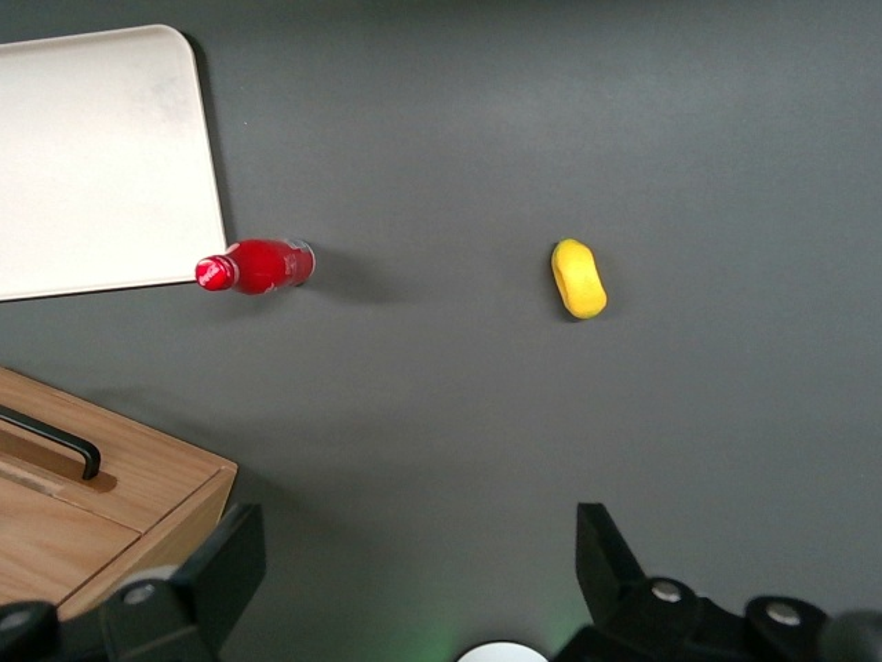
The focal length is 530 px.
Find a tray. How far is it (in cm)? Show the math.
Location: (104, 157)
Edge pixels: (89, 33), (115, 288)
Span in the image = sqrt((115 - 89)**2 + (288 - 33)**2) = 256 px
Actual span ~ 27.5 cm
Depth = focal length * actual span / span in the image = 530 * 27.5 / 256 = 56.9 cm
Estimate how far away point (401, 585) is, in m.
0.662
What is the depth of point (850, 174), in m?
0.558
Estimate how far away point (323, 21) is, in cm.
55.5
